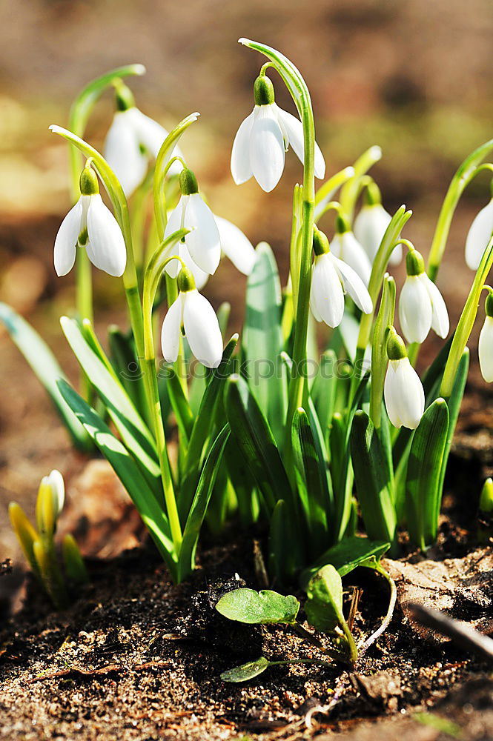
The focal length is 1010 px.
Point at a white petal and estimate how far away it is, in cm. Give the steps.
Position in the image: (266, 147)
Edge pixels: (265, 105), (268, 192)
Size in pixels = sqrt((268 - 265)^2 + (192 - 105)^2) = 87 px
Physical size ≈ 2.4 cm
Distance from the camera = focal length * physical size / size in pixels = 1010 * 2.4 / 87 = 27.9 cm
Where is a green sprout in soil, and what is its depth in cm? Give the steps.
Position in the image: (46, 543)
Edge pixels: (41, 479), (64, 605)
Size in pixels = sqrt((64 - 41)^2 + (605 - 479)^2) = 128 px
Physical size ≈ 4.4 cm
Distance from the camera = focal length * physical size / size in pixels = 1010 * 4.4 / 128 = 34.7 cm
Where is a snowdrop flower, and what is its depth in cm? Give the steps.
Position in the image: (268, 140)
Edge pixels: (267, 192), (268, 78)
Size in pixels = sqrt((268 - 267)^2 + (192 - 78)^2) = 114 px
Physical size ≈ 3.2 cm
Distance from the camera = focal length * physical size / size in pixels = 1010 * 3.2 / 114 = 28.4 cm
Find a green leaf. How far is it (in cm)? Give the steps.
Position in the image: (265, 339)
Edge pixels: (259, 244), (279, 443)
Size in pixels = sqrt((279 - 259)^2 + (443 - 244)^2) = 200 px
Physical size ≈ 6.9 cm
Distance from the camera = focal length * physical size / size in pixels = 1010 * 6.9 / 200 = 34.8 cm
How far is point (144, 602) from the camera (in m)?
0.34
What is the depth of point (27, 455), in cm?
46.0
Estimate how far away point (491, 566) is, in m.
0.33
